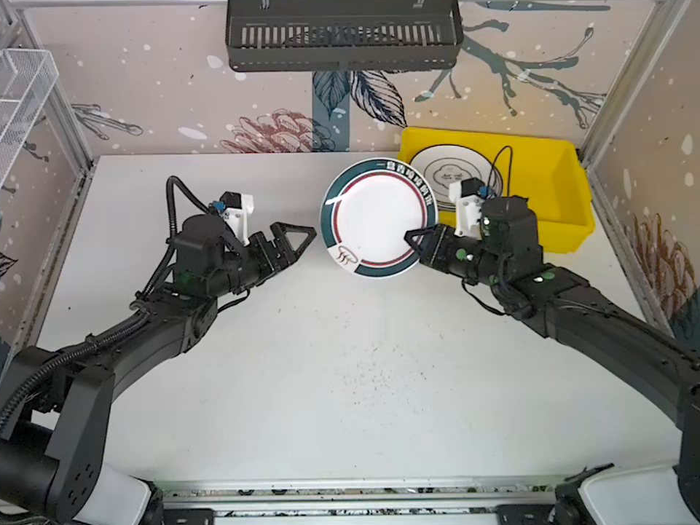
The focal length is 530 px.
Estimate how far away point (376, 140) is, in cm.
126.5
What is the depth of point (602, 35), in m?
1.058
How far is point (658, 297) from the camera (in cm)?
104.1
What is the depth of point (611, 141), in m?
1.220
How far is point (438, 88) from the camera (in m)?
1.173
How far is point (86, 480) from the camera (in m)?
0.467
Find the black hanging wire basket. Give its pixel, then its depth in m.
(284, 33), 1.104 m
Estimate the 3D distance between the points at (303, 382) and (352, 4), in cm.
68.1
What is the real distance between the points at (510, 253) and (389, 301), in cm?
37.0
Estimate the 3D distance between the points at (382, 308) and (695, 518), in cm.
56.5
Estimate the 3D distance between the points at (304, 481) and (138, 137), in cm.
83.4
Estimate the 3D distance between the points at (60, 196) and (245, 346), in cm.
59.5
